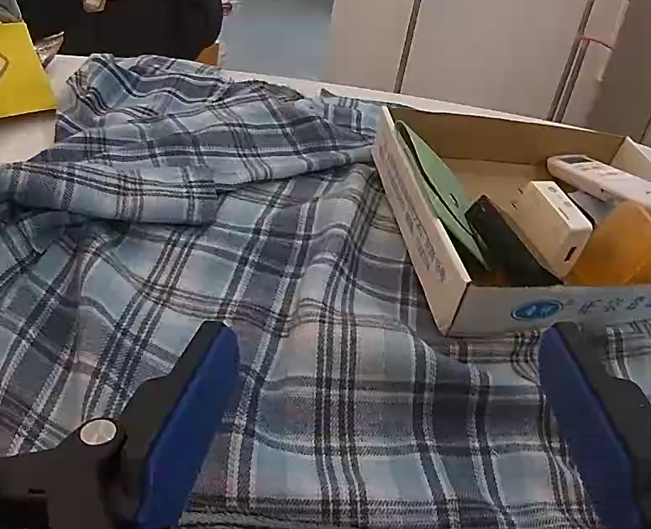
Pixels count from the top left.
Question: Can you tell if the white remote at (617, 180) is closer to the camera than the blue plaid shirt at (97, 248)? True or false?
Answer: False.

Question: Can you tell if the shallow cardboard box at (592, 302) is closer to the camera than pixel (461, 212)? True or false?
Answer: True.

Question: Can you tell if pixel (244, 256) is closer to the camera than pixel (210, 337)? True or false?
Answer: False.

Question: Can you tell if pixel (237, 90) is closer to the camera than pixel (101, 137)? True or false?
Answer: False.

Question: So how far away from us is pixel (593, 295) in this picture (meters)? Reply in plain English.
Answer: Pixel (593, 295) appears at a camera distance of 0.247 meters.

